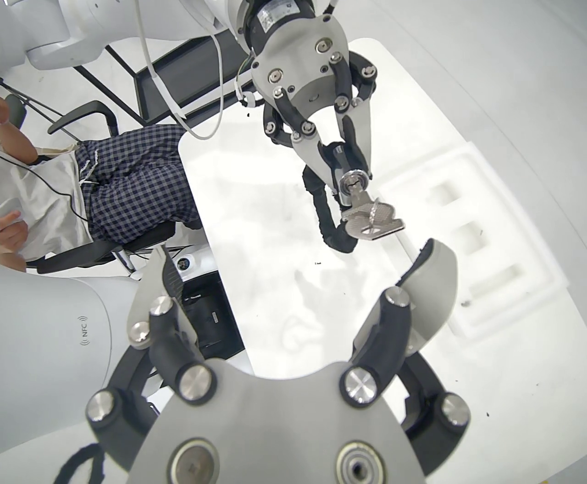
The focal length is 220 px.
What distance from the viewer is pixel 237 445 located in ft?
0.151

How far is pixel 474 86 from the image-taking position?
1061mm

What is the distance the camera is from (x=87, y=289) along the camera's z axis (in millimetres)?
316

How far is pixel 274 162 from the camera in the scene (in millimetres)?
523

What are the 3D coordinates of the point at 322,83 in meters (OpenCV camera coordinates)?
(0.026, -0.109, 0.157)

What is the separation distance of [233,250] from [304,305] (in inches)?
7.83

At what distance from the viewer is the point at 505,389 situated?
0.340 meters

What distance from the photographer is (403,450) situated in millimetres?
44

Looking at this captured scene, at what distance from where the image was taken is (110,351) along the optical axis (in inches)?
11.44

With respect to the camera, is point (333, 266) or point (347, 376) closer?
point (347, 376)

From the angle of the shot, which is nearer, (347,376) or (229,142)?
(347,376)

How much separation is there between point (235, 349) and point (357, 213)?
2.706ft

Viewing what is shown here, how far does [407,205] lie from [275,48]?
36.1 cm

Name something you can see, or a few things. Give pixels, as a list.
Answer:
- white foam tray [527, 229]

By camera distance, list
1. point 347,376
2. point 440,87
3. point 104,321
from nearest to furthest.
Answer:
point 347,376
point 104,321
point 440,87

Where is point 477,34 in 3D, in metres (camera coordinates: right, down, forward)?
(1.122, -1.158, 1.122)

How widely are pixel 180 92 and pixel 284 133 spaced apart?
3.400 ft

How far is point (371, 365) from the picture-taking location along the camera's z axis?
0.064 metres
